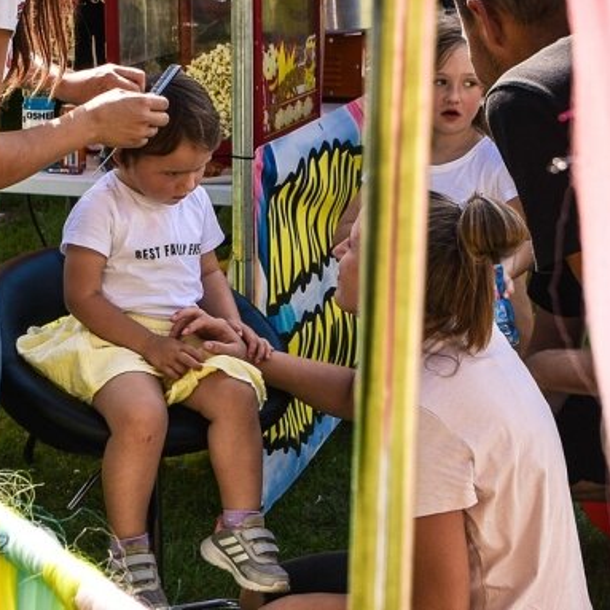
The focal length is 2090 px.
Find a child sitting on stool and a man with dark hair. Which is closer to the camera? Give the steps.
Child sitting on stool: pixel (156, 343), depth ≈ 389.2 cm
Man with dark hair: pixel (547, 191), depth ≈ 287.5 cm
Depths: 287.5 < 389.2
Closer to the camera: man with dark hair
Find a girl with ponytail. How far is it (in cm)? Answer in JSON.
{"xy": [459, 435], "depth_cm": 312.4}
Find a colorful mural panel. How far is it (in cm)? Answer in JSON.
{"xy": [305, 266], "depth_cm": 465.4}
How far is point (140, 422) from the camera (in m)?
3.77
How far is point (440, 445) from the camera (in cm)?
312.1
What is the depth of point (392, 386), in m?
2.19
